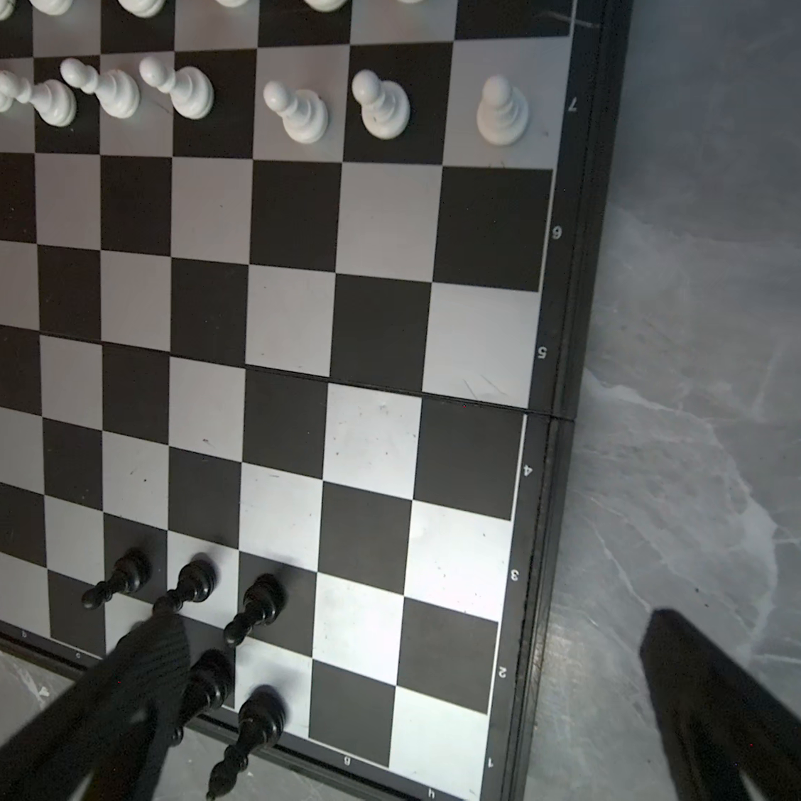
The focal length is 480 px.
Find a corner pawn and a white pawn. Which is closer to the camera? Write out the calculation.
Corner pawn: at (502, 113), depth ≈ 13.5 cm
White pawn: at (303, 110), depth ≈ 15.7 cm
Comparison: 13.5 < 15.7
Closer to the camera: corner pawn
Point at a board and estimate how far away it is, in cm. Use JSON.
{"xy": [251, 341], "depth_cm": 18.4}
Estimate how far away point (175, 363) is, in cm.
19.5
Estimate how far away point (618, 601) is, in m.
0.18
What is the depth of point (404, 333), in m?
0.17
